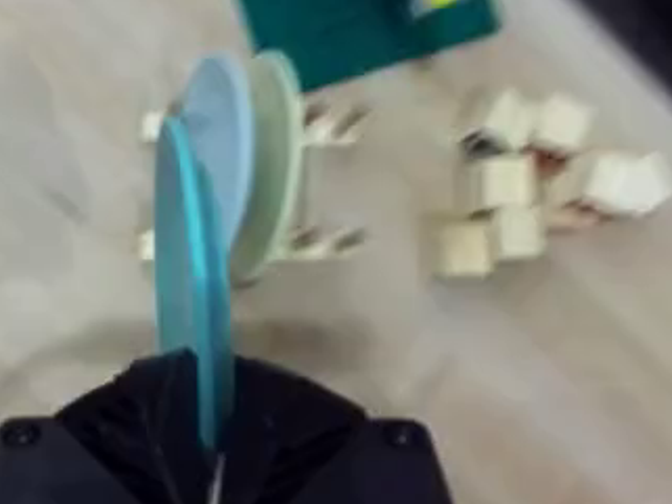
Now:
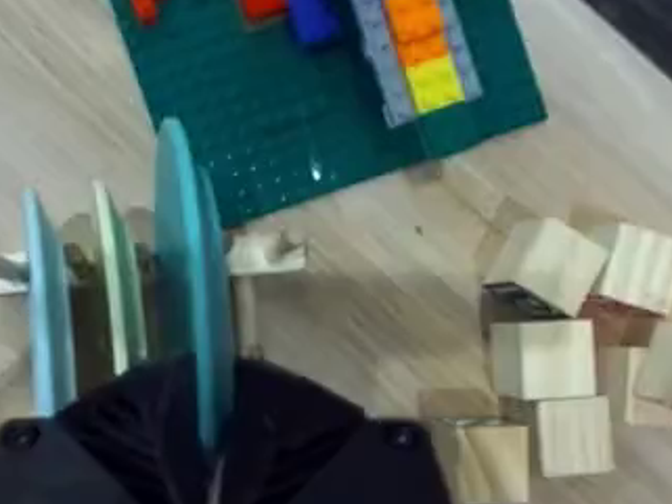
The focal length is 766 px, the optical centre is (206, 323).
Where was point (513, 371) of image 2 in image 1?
[481, 190]
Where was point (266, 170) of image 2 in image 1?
[320, 56]
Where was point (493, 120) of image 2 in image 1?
[466, 31]
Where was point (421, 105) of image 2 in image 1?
[433, 3]
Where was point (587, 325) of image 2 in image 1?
[527, 159]
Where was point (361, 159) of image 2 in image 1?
[382, 52]
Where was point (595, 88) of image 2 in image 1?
[531, 14]
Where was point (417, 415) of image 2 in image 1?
[416, 226]
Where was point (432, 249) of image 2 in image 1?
[426, 116]
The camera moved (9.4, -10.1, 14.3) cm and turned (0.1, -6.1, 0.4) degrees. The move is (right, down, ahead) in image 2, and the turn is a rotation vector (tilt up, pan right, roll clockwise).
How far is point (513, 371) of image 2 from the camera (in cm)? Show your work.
Same point in image 1: (481, 190)
Lens distortion: small
Without the rotation = (481, 190) rotated by (-0.1, 6.1, -0.4) degrees = (576, 183)
Parallax in y = 183 − 371 = -188 px
Pixels from centre = 183 − 323 = -140 px
Depth = (focal length × move down − pixels from centre × move ahead) ÷ parallax = (766 × (-10.1) − (-140) × 14.3) ÷ (-188) = (-7736.6 − (-2002)) ÷ (-188) = -5734.6 ÷ (-188) = 30.5 cm
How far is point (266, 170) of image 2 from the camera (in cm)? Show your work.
Same point in image 1: (320, 56)
Lens distortion: small
Without the rotation = (320, 56) rotated by (-0.1, 6.1, -0.4) degrees = (403, 51)
Parallax in x = 403 − 266 = 137 px
Pixels from centre = 403 − 206 = 197 px
Depth = (focal length × move right − pixels from centre × move ahead) ÷ parallax = (766 × 9.4 − 197 × 14.3) ÷ 137 = (7200.4 − 2817.1) ÷ 137 = 4383.3 ÷ 137 = 32.0 cm
